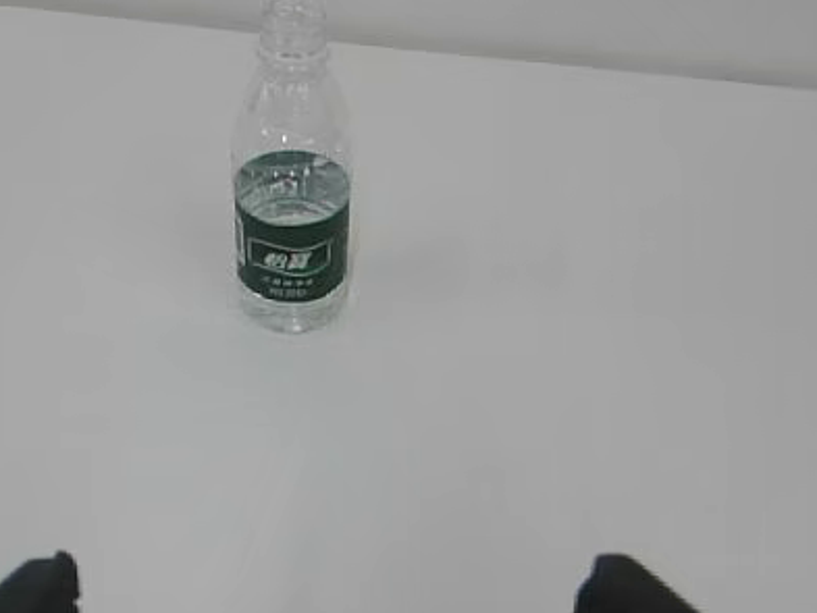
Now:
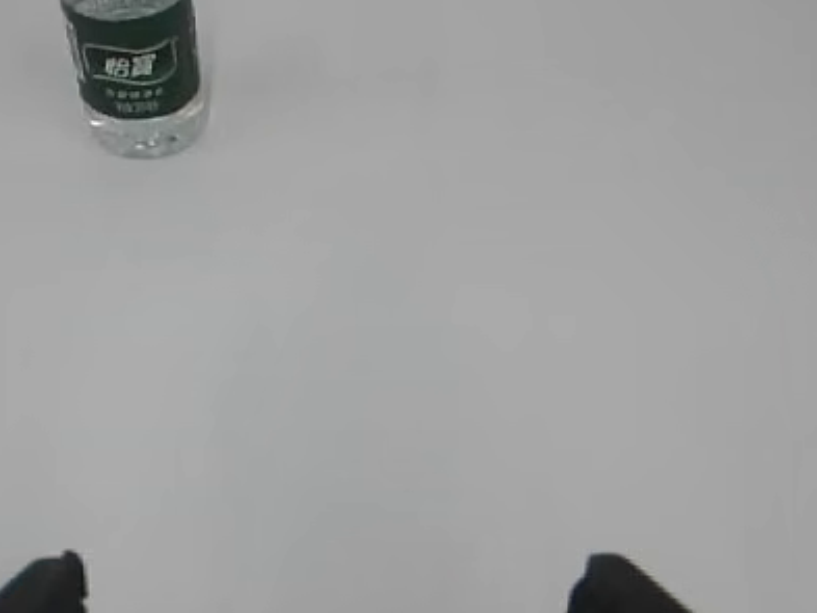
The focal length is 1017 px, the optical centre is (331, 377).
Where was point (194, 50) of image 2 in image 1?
[345, 249]
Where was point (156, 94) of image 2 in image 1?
[307, 284]
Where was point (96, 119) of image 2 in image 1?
[248, 295]
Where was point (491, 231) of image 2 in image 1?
[603, 445]
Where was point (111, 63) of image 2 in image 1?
[271, 256]
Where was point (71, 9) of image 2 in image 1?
[243, 209]
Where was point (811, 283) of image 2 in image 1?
out of view
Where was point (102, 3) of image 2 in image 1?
[272, 208]
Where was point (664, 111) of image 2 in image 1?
[782, 339]
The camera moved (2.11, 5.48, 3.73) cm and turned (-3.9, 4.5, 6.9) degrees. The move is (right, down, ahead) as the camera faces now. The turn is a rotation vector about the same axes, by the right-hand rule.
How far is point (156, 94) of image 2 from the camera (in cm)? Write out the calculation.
Same point in image 1: (307, 284)
Lens distortion: small
With the camera's turn undone = (307, 284) rotated by (3.9, -4.5, -6.9) degrees = (211, 222)
Shift in y = 222 - 94 = 128 px
Pixels from centre = 222 - 377 = -155 px
Depth = (focal length * move down - pixels from centre * move ahead) / shift = (1017 * 5.48 - (-155) * 3.73) / 128 = (5573.16 - (-578.15)) / 128 = 6151.31 / 128 = 48.1 cm
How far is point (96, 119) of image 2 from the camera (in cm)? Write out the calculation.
Same point in image 1: (248, 295)
Lens distortion: small
With the camera's turn undone = (248, 295) rotated by (3.9, -4.5, -6.9) degrees = (152, 239)
Shift in y = 239 - 119 = 120 px
Pixels from centre = 239 - 377 = -138 px
Depth = (focal length * move down - pixels from centre * move ahead) / shift = (1017 * 5.48 - (-138) * 3.73) / 120 = (5573.16 - (-514.74)) / 120 = 6087.9 / 120 = 50.7 cm
